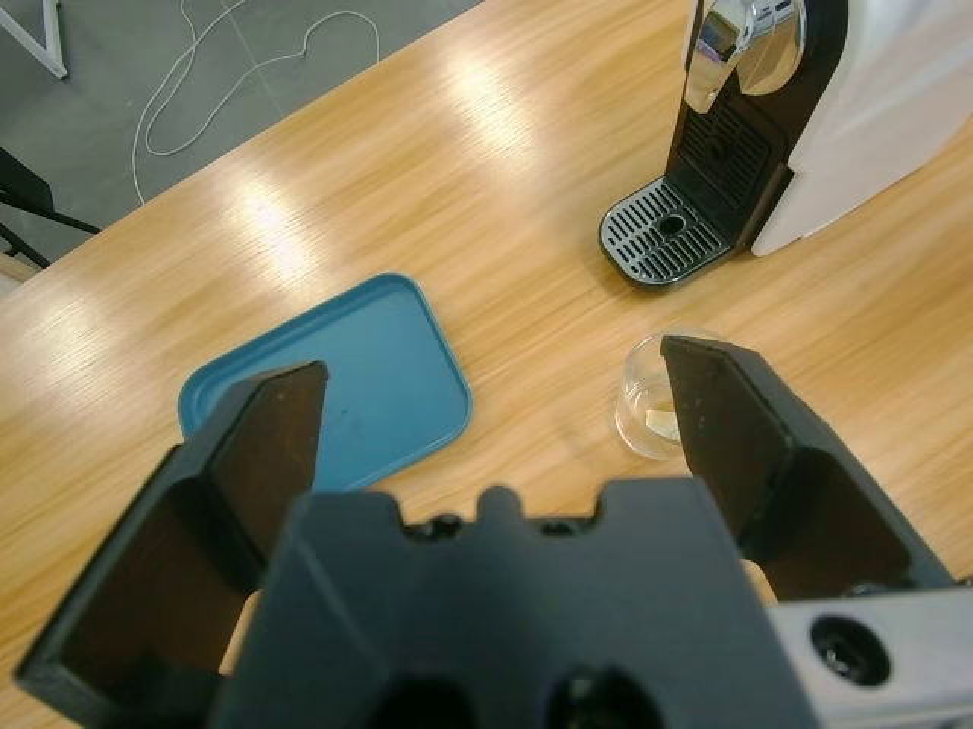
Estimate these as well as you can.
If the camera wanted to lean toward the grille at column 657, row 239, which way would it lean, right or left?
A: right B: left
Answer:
A
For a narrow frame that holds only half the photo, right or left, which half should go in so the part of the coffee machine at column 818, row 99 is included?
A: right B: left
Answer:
A
